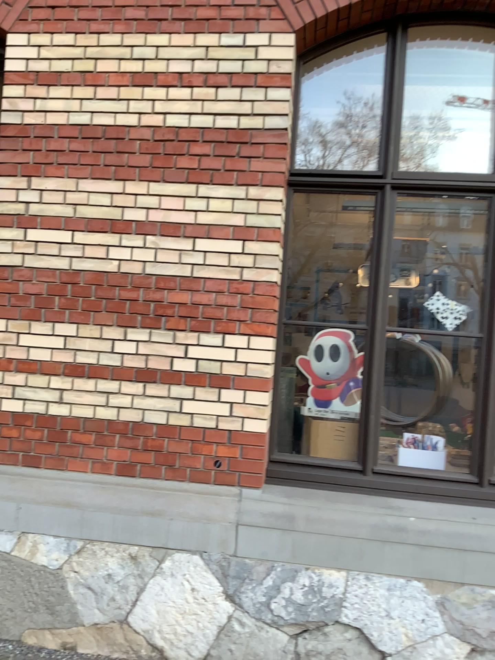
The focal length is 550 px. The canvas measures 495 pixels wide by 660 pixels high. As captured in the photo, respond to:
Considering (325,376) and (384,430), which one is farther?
(325,376)

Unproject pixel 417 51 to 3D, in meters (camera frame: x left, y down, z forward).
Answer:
(-1.16, -1.84, 3.71)

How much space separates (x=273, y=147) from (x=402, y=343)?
125 centimetres

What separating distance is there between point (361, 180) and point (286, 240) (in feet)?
1.71

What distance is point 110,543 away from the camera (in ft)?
9.01

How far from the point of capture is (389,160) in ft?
9.92

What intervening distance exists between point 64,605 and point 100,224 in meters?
1.97

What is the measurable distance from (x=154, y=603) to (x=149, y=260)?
5.67 feet

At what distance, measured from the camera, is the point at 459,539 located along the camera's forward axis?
2562 mm

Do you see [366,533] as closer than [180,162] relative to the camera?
Yes

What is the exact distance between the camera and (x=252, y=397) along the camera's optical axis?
2.77 meters

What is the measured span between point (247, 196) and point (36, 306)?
4.18 feet

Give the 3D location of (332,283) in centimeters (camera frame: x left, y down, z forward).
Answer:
(-48, -22, 303)

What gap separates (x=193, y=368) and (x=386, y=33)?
2.09 meters

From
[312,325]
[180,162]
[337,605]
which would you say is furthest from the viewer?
[312,325]

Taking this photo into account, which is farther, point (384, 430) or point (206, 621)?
point (384, 430)

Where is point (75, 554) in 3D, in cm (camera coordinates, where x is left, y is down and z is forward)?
(87, 117, 276)

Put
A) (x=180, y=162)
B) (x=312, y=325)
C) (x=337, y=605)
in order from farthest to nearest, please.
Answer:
(x=312, y=325), (x=180, y=162), (x=337, y=605)

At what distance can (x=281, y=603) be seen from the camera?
2629 millimetres

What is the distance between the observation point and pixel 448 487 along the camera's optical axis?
285 centimetres

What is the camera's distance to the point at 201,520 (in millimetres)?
2707

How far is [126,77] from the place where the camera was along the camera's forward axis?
9.47 ft

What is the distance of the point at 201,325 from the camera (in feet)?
9.23
